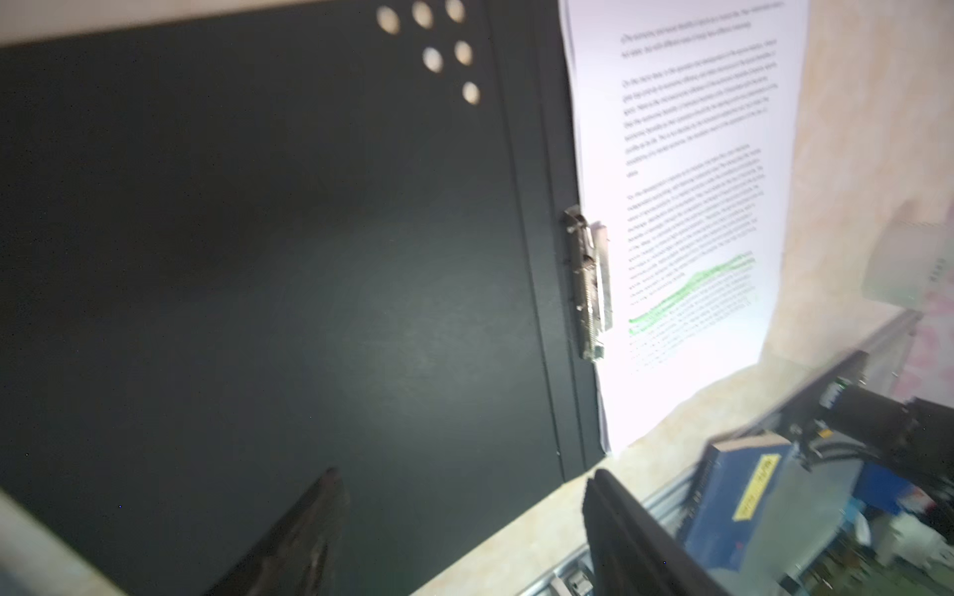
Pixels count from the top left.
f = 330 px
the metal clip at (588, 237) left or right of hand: right
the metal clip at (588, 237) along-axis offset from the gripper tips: 0.13 m
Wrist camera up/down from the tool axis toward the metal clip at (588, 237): up
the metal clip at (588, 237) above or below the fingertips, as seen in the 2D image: above
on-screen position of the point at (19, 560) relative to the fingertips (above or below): below
